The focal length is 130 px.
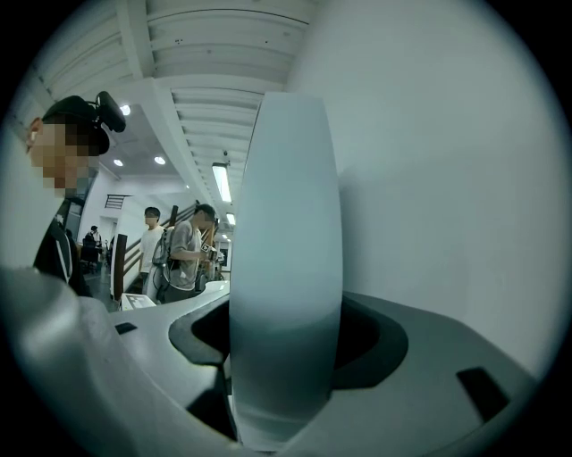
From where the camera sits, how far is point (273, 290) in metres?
0.081

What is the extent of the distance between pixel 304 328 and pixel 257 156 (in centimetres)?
13.1

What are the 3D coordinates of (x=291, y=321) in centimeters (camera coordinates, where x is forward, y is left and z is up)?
(7.9, -0.3, -6.3)

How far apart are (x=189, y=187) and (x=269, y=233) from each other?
2.894 metres

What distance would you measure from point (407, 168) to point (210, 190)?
3.367 m

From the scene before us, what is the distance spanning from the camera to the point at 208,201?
2.934 meters

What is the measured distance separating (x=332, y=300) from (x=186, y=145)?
2.252 meters

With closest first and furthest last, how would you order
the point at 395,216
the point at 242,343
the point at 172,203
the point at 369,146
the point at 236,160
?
the point at 242,343
the point at 395,216
the point at 369,146
the point at 236,160
the point at 172,203

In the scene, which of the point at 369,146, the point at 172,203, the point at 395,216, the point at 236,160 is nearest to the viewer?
the point at 395,216

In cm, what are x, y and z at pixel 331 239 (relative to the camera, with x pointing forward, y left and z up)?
(9.1, -3.1, -0.9)

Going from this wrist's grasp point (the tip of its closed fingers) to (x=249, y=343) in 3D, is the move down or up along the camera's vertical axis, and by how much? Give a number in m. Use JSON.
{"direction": "down", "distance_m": 0.027}

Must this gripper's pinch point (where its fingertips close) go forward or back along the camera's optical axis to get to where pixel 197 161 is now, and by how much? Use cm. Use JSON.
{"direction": "forward", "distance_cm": 172.0}

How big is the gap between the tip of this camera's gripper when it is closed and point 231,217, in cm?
393.8

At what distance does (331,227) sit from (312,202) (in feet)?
0.074

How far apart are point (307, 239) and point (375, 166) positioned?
0.112 meters

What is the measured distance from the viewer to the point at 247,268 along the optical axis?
3.27 inches

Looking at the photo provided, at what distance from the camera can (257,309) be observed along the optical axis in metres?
0.078

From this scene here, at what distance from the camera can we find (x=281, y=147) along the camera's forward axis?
10.2cm

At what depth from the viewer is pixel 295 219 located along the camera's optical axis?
92 millimetres

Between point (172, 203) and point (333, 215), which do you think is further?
point (172, 203)

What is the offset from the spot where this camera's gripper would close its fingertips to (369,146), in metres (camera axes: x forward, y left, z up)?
(0.021, -0.102, 0.145)

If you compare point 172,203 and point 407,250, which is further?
point 172,203

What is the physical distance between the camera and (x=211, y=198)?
10.240ft

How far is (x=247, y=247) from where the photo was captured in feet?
0.280

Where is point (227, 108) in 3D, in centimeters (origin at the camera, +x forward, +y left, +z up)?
(108.0, 62.4, 124.2)

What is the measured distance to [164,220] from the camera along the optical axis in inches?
126.36
